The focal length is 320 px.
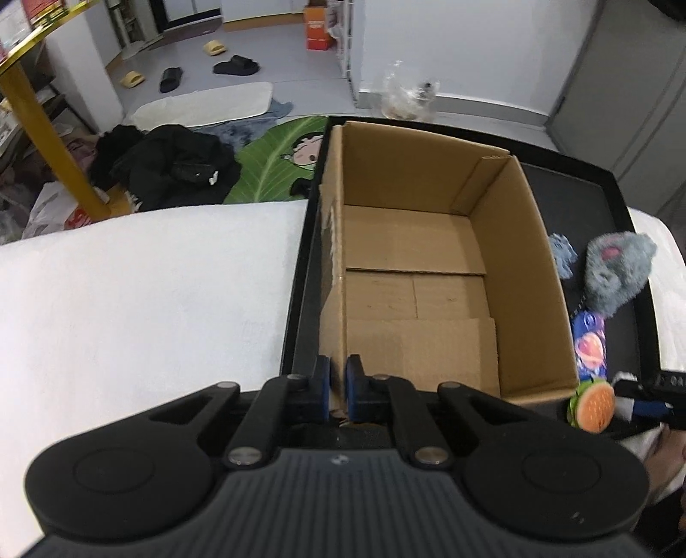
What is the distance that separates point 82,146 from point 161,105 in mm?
425

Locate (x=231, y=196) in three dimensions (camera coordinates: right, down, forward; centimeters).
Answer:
(-31.0, -26.4, 87.0)

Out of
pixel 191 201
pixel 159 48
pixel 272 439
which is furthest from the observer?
pixel 159 48

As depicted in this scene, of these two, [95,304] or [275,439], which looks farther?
[95,304]

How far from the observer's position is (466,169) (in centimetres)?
22.8

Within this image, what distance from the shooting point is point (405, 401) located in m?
0.087

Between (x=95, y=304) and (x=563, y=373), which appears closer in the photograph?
(x=563, y=373)

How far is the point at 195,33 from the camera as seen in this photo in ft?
5.089

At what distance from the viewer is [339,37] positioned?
1.116m

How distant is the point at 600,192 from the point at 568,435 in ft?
1.460

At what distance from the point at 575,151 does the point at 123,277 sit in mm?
1483

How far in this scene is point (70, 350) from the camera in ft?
0.778

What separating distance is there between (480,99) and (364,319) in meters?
1.242

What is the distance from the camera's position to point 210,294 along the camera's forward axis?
26.7 centimetres

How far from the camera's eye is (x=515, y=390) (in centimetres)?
20.0

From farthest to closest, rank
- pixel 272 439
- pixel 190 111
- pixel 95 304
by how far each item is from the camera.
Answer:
pixel 190 111 → pixel 95 304 → pixel 272 439

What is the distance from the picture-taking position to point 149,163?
27.11 inches

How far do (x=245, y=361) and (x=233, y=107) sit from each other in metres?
1.165

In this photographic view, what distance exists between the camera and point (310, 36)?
1238 mm

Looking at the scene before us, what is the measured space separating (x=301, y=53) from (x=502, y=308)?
161.7cm

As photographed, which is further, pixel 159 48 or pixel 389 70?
pixel 159 48

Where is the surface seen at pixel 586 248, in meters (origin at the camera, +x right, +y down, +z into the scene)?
(0.291, -0.046, 0.288)

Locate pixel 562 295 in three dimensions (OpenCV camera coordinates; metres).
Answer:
(0.144, 0.005, 0.168)
